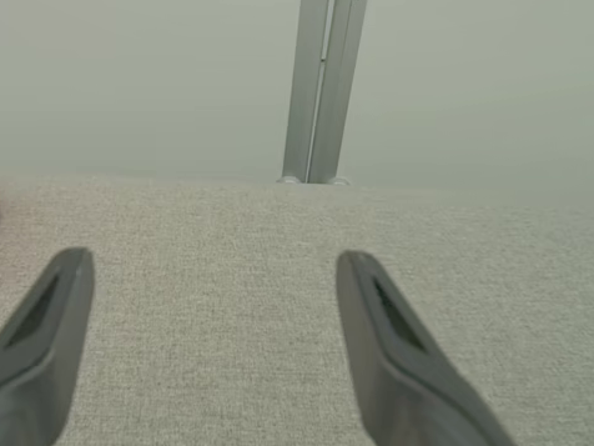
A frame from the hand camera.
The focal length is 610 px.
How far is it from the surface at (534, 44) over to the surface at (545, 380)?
Around 57.9 centimeters.
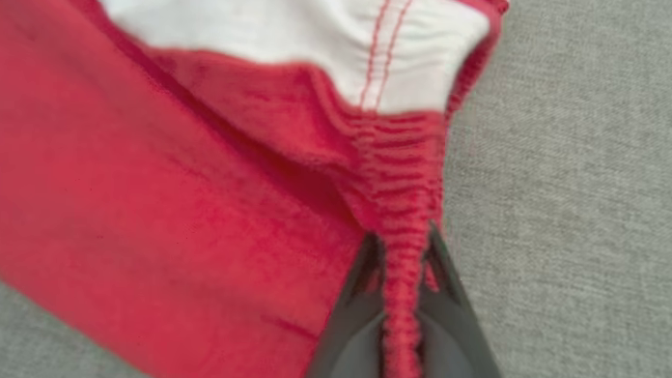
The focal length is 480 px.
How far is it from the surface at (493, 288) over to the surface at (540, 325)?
Around 1.3 centimeters.
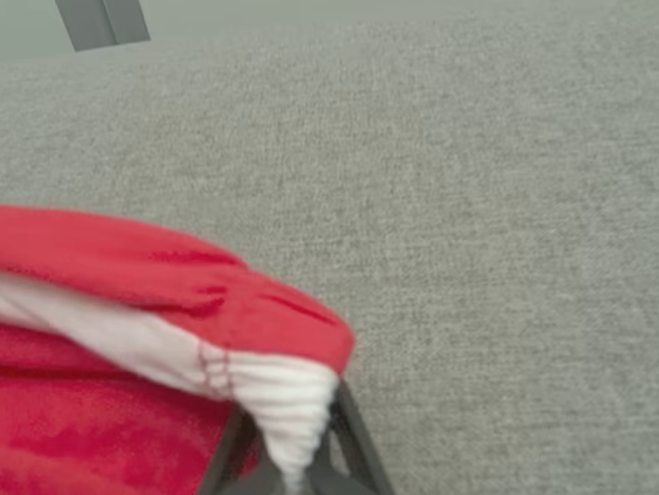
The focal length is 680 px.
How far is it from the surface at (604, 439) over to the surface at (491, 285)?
Around 4.0 centimeters.
